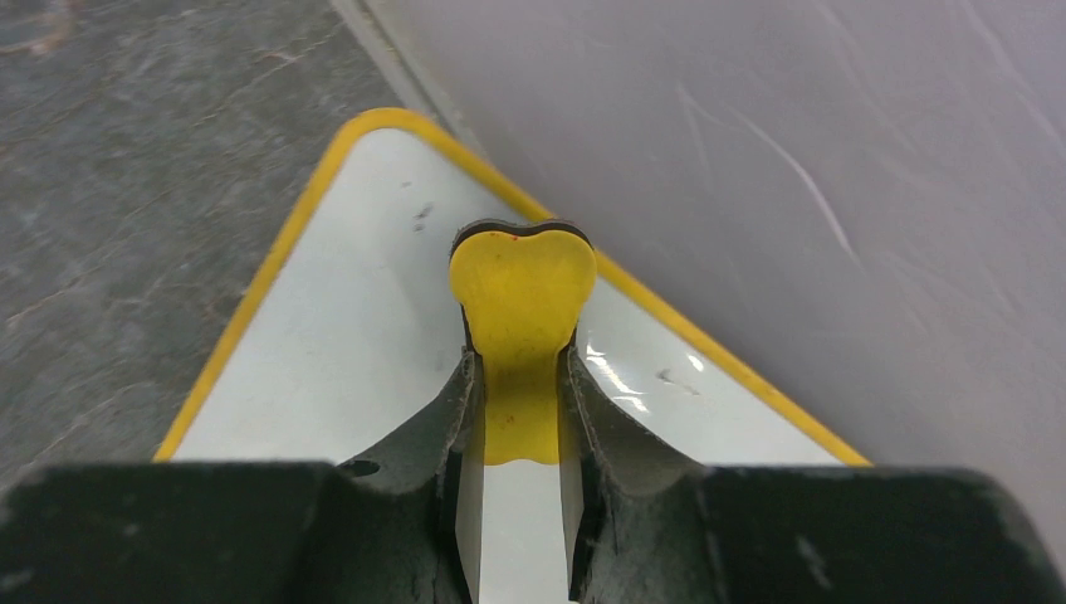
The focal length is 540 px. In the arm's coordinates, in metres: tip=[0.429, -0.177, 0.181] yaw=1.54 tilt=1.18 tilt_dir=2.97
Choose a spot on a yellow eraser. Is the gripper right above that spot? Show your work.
Yellow eraser: at (522, 297)
Going straight down, the gripper lands at: (524, 364)
Gap right in the image ≈ -0.006 m
Gap up in the image ≈ 0.015 m
Image right, in the arm's axes = (cos(yaw), sin(yaw)) = (cos(1.54), sin(1.54)) = (0.031, 1.000)
Image up, in the arm's axes = (-sin(yaw), cos(yaw)) = (-1.000, 0.031)
Move = gap right · image right + gap up · image up = -0.006 · (0.031, 1.000) + 0.015 · (-1.000, 0.031) = (-0.015, -0.006) m
Goal = tip + move = (0.429, -0.177) + (-0.015, -0.006) = (0.414, -0.183) m
Distance to move = √((-0.015)² + (-0.006)²) = 0.016 m
Lined up (within 0.02 m)? 0.016 < 0.02, so yes
